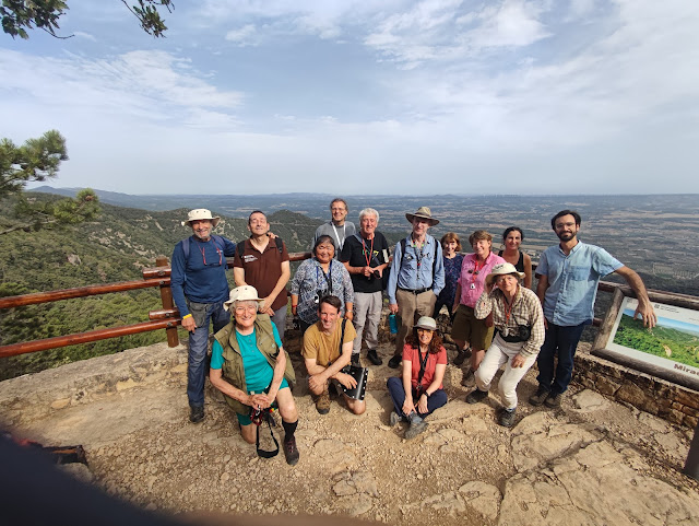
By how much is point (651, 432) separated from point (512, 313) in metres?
1.79

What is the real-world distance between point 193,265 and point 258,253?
2.15 ft

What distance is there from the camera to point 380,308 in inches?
171

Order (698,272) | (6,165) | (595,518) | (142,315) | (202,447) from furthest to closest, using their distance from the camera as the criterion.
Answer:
1. (698,272)
2. (142,315)
3. (6,165)
4. (202,447)
5. (595,518)

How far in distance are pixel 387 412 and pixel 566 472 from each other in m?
1.63

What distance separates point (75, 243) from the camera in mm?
26812

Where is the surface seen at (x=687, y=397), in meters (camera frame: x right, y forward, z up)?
(3.37, 3.36, -1.34)

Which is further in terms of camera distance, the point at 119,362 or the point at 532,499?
the point at 119,362

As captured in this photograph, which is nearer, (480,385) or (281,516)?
(281,516)

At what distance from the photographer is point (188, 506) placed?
101 inches

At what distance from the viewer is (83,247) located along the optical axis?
26.4 m

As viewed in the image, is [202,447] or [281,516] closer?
[281,516]

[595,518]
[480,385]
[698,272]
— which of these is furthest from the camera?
[698,272]

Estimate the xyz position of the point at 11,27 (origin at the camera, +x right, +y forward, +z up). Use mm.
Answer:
(-4626, 4617, 3213)

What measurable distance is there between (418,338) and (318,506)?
1.71 metres

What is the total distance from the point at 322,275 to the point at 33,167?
28.3 feet

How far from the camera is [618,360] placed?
3154mm

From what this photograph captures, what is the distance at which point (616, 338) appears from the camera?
129 inches

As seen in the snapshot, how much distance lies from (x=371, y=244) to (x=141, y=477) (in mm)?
3146

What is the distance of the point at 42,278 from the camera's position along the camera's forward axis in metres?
18.8

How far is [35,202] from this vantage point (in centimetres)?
877

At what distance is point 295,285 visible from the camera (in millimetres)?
3871

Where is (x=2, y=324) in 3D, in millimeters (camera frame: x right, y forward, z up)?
(-10447, 10164, -1843)
